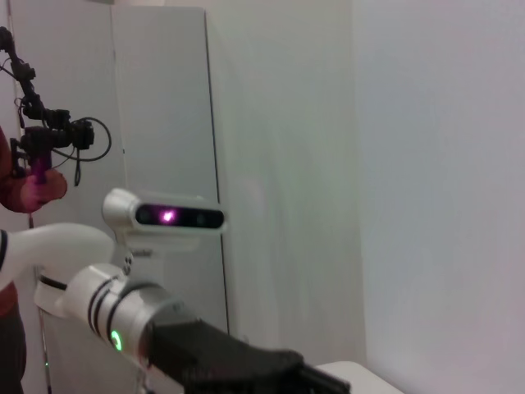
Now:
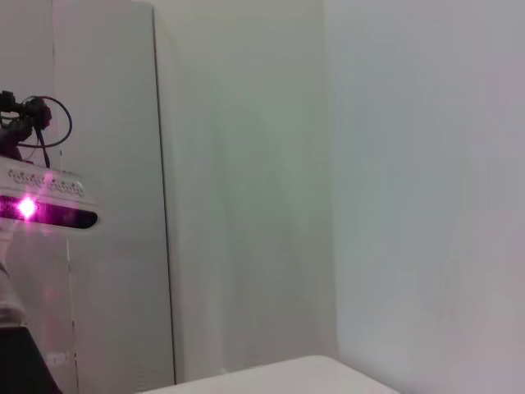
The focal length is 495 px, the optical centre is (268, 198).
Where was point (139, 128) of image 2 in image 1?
[195, 131]
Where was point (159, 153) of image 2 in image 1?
[214, 154]
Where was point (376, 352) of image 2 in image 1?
[398, 362]
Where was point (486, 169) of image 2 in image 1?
[487, 216]
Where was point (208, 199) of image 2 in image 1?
[258, 202]
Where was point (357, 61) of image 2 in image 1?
[382, 103]
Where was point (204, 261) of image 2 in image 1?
[254, 257]
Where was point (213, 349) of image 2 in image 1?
[263, 337]
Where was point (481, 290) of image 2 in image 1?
[482, 320]
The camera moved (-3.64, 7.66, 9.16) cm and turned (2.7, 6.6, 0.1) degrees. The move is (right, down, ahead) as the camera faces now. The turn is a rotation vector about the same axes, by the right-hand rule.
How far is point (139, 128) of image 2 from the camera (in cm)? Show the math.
Same point in image 1: (195, 131)
Lens distortion: small
Corrected for the turn = (195, 131) rotated by (-2.7, -6.6, -0.1) degrees = (136, 154)
Shift in y = 154 - 128 = 26 px
Pixels from centre = 154 - 198 = -44 px
Depth = (focal length · move down - pixels from centre · move ahead) / shift = (495 · 7.66 - (-44) · 9.16) / 26 = (3791.7 - (-403.04)) / 26 = 4194.74 / 26 = 161.3 cm
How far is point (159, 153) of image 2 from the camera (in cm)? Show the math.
Same point in image 1: (214, 154)
Lens distortion: small
Corrected for the turn = (214, 154) rotated by (-2.7, -6.6, -0.1) degrees = (155, 177)
Shift in y = 177 - 153 = 24 px
Pixels from centre = 177 - 198 = -21 px
Depth = (focal length · move down - pixels from centre · move ahead) / shift = (495 · 7.66 - (-21) · 9.16) / 24 = (3791.7 - (-192.36)) / 24 = 3984.06 / 24 = 166.0 cm
